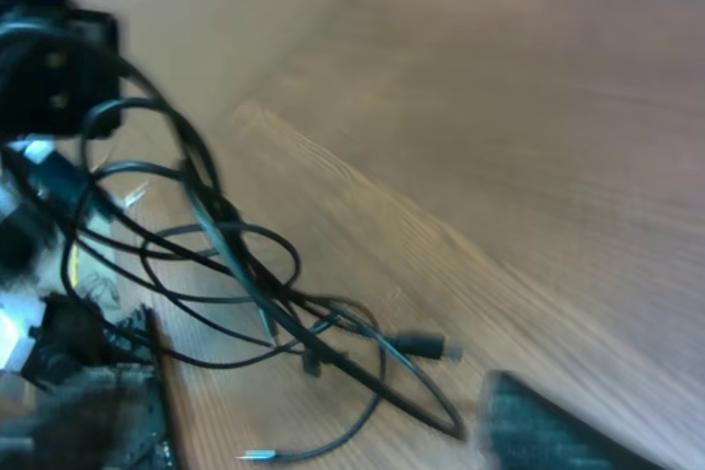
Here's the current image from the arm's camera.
The plug seen at (428, 348) lies roughly 307mm from the fingertips.
